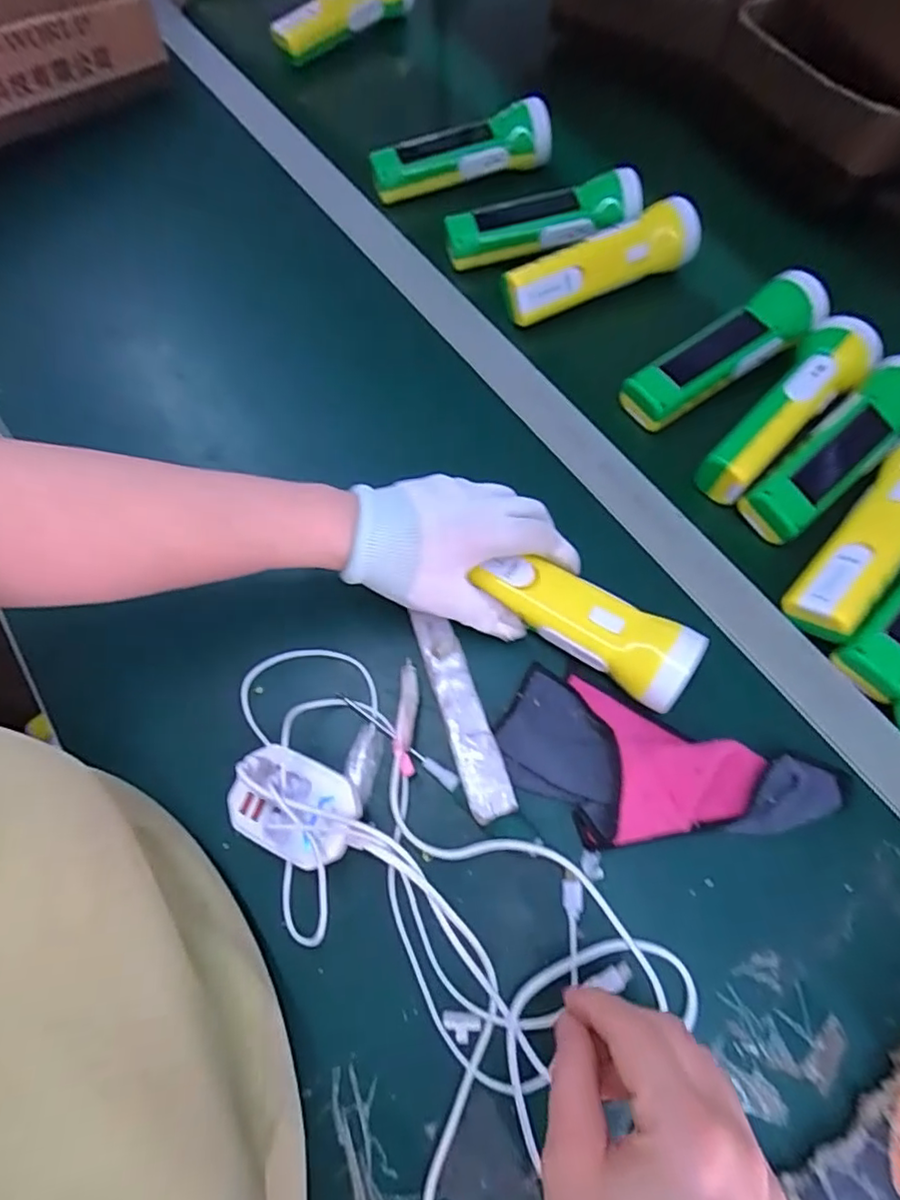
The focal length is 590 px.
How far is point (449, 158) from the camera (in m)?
0.555
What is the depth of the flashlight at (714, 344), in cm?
47.0
